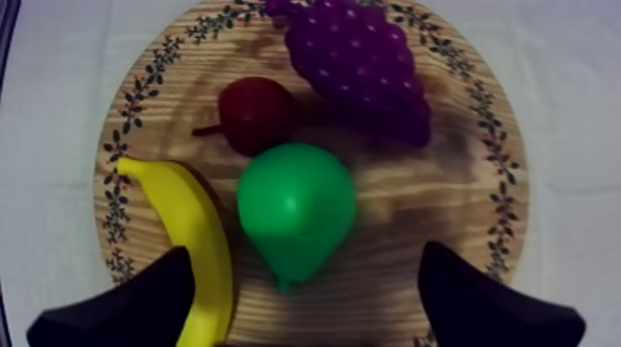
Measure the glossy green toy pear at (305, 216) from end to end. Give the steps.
Physical size ≈ 6.5 cm
Edge pixels: (267, 150), (328, 255)
Size in the image = √((328 − 267)² + (255 − 150)²) = 121 px
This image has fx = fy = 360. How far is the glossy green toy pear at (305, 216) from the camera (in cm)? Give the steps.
Depth = focal length × physical size / size in the image = 360 × 6.5 / 121 = 19.3 cm
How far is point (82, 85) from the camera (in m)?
0.23
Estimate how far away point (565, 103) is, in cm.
24.2
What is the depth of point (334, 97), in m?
0.21
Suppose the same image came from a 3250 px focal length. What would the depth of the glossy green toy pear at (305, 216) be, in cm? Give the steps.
Depth = focal length × physical size / size in the image = 3250 × 6.5 / 121 = 174.6 cm
